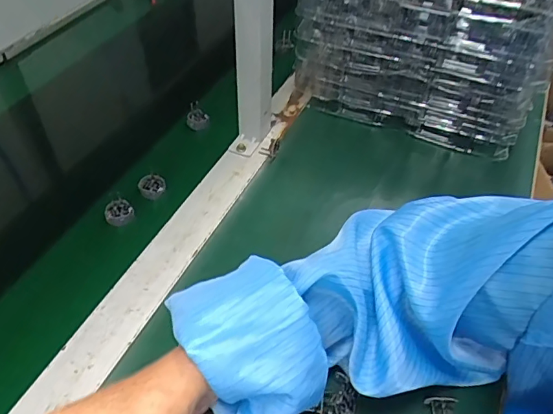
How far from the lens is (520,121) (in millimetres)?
551

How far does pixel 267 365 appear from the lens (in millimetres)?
291

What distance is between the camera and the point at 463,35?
0.52 m

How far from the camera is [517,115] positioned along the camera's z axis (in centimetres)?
54.5

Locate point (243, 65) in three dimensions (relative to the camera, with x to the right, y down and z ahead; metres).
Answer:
(-0.036, -0.154, 0.527)

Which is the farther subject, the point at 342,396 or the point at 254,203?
the point at 254,203

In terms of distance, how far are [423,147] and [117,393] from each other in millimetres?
476

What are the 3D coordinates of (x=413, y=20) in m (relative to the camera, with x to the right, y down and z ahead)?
(0.147, -0.201, 0.520)

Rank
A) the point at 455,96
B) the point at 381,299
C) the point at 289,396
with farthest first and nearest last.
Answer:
1. the point at 455,96
2. the point at 381,299
3. the point at 289,396

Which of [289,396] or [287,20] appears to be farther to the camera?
[287,20]

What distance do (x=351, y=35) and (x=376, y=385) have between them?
14.96 inches

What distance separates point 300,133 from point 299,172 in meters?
0.07

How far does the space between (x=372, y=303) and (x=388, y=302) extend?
0.63 inches

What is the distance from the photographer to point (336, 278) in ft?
1.07

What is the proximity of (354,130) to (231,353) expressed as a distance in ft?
1.36

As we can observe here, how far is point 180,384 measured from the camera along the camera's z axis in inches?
11.09

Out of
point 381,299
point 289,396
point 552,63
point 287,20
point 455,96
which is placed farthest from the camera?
point 287,20

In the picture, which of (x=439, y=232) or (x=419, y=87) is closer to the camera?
(x=439, y=232)

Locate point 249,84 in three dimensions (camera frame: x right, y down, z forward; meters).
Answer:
(-0.030, -0.137, 0.542)

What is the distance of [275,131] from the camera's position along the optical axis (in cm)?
60.6

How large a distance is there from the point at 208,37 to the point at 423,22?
663mm

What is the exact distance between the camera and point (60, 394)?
0.38 m

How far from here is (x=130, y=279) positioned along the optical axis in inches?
18.00
